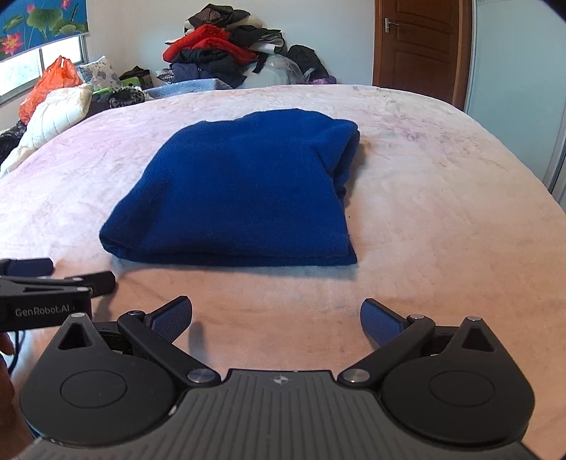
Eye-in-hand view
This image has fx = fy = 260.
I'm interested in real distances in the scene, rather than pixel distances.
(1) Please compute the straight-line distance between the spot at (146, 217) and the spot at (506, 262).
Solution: About 310 mm.
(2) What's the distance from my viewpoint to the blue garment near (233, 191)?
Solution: About 205 mm.
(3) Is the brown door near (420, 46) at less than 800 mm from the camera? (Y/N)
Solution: N.
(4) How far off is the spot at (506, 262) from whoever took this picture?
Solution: About 167 mm.
